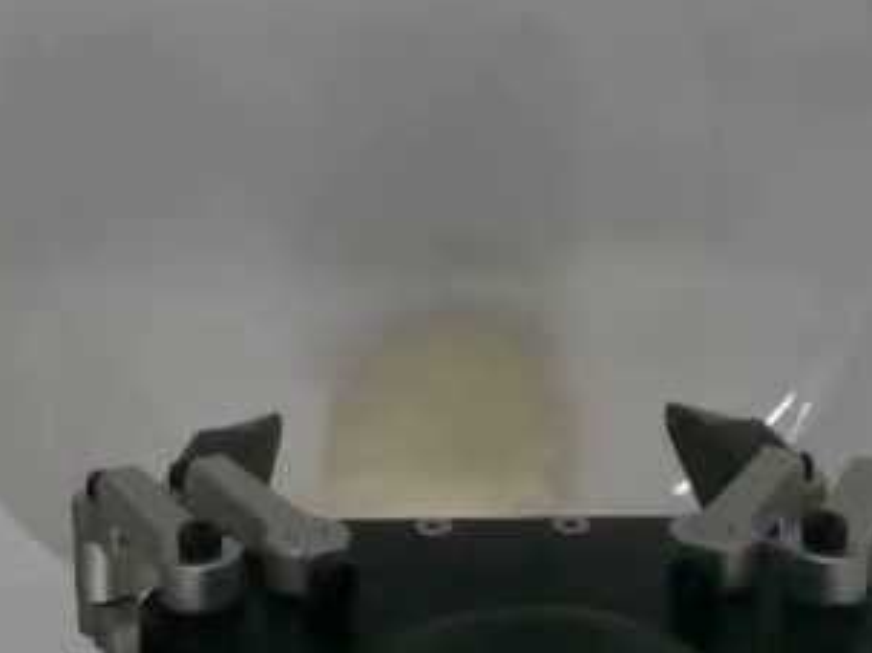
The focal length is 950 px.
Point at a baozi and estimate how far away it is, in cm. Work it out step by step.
Location: (456, 409)
Edge pixels: (332, 411), (562, 411)
Span in pixels = 562 - 332 = 230 px
Real span ≈ 7.7 cm
Depth = focal length * real span / span in pixels = 950 * 7.7 / 230 = 31.8 cm
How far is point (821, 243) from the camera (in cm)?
32.9
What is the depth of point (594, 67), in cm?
31.0
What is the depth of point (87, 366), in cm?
29.1
